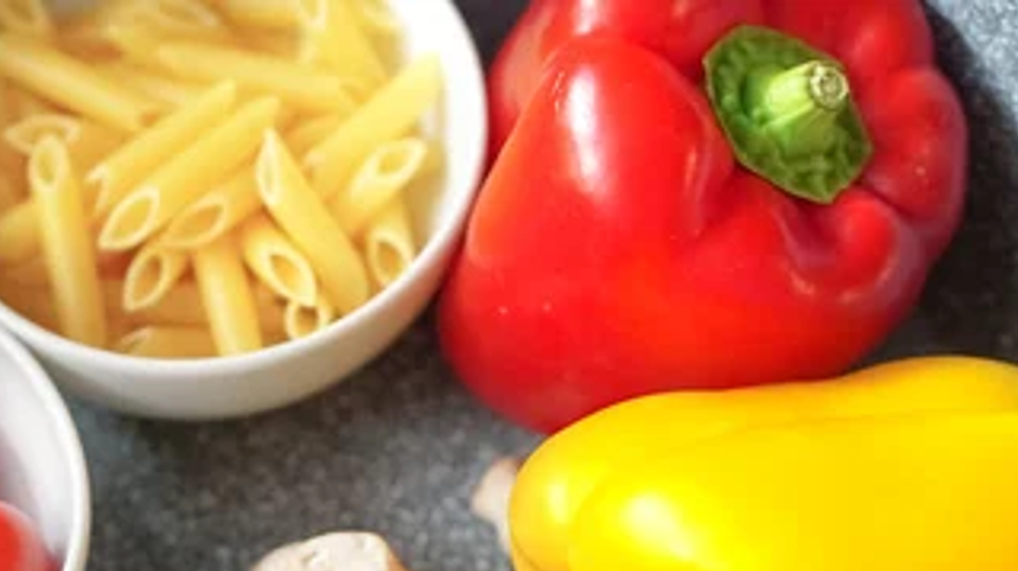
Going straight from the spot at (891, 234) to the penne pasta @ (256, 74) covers 10.6 centimeters.
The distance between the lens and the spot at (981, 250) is 54.4 centimeters.
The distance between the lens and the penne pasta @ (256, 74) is 53.4 centimeters.
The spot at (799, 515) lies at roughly 47.6 centimeters from the camera.
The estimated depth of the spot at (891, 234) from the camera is 51.3 centimeters.
